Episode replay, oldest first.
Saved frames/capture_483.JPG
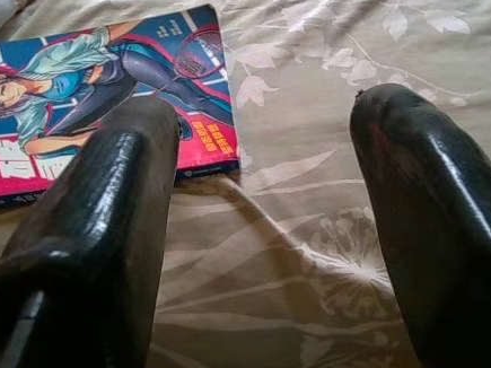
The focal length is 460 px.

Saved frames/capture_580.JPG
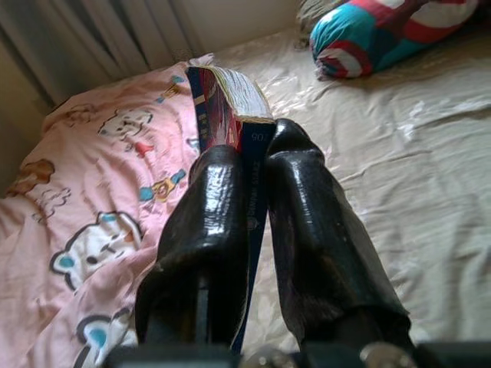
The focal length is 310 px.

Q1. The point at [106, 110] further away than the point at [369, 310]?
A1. Yep

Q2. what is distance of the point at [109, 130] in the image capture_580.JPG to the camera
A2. ~98.5 cm

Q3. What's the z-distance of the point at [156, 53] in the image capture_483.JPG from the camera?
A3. ~34.9 cm

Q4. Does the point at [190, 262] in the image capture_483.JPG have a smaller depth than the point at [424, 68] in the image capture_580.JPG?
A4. Yep

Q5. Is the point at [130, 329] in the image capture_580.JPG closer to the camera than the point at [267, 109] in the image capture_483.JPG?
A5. Nope

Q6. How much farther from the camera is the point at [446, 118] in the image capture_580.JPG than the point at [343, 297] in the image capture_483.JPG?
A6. 37.8 cm

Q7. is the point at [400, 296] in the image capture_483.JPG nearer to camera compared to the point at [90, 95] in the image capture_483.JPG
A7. Yep

